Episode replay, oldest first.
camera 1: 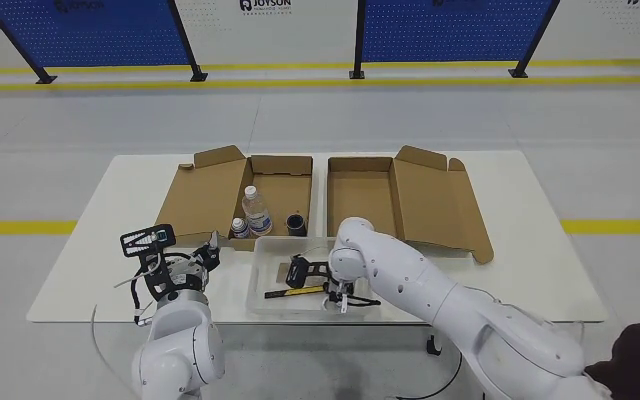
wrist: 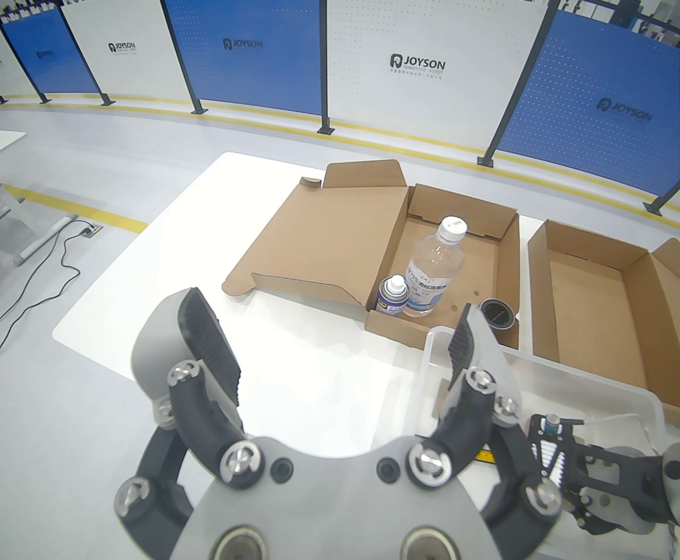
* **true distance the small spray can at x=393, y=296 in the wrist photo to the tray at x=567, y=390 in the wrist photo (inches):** 11
